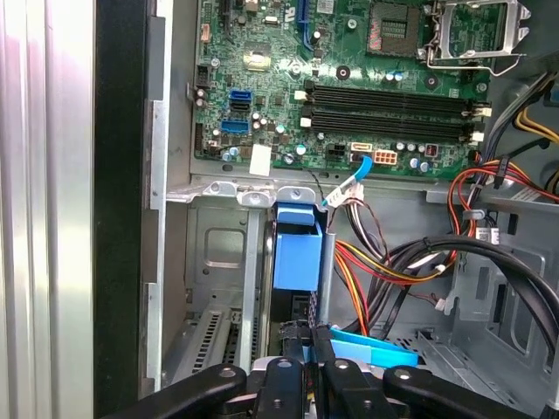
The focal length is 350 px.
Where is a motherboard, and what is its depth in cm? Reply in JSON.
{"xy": [323, 82], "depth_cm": 29.6}
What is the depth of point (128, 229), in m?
0.143
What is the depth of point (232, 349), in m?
0.256
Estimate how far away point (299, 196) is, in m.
0.160
